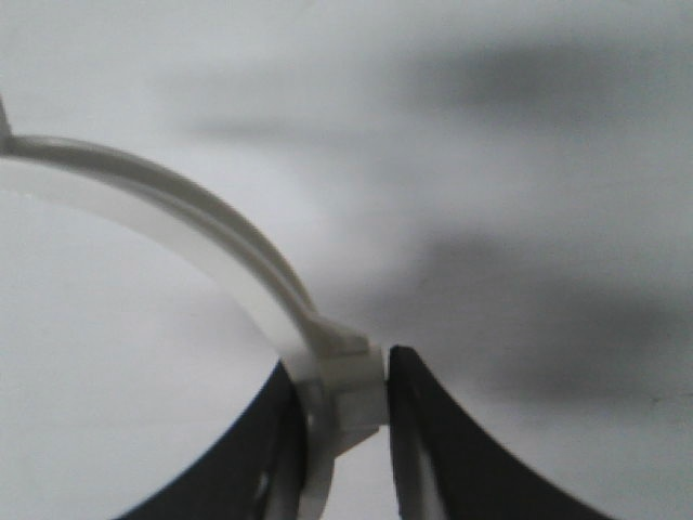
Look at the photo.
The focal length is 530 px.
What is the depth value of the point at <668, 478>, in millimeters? 198
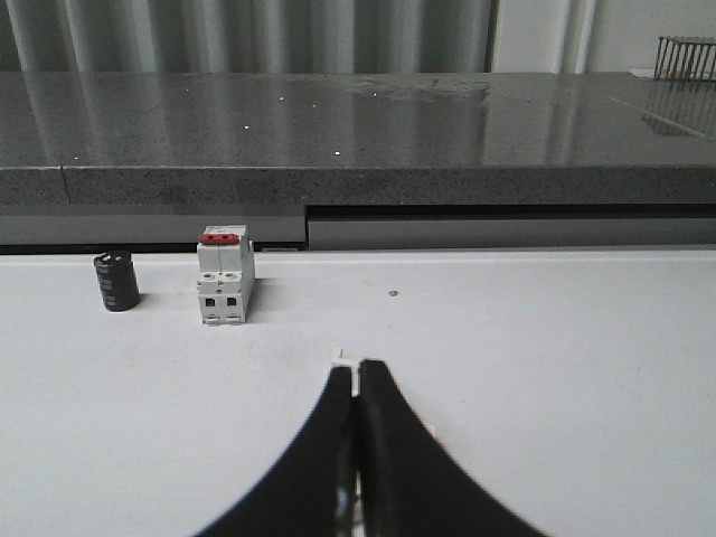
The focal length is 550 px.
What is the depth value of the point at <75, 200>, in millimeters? 535
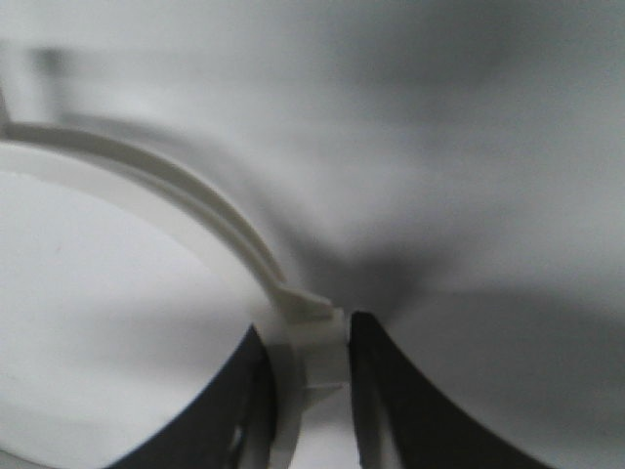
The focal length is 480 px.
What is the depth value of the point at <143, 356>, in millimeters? 141
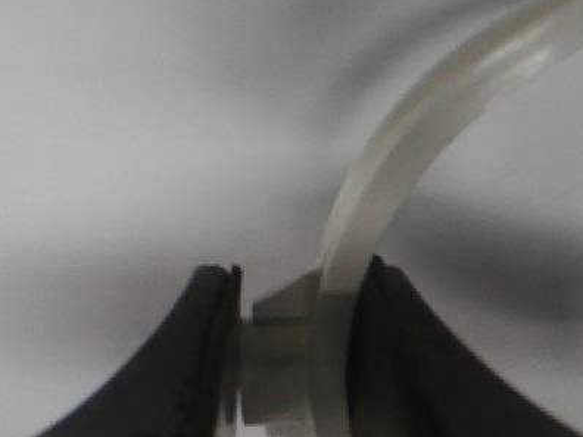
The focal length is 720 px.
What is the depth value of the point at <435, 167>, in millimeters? 166
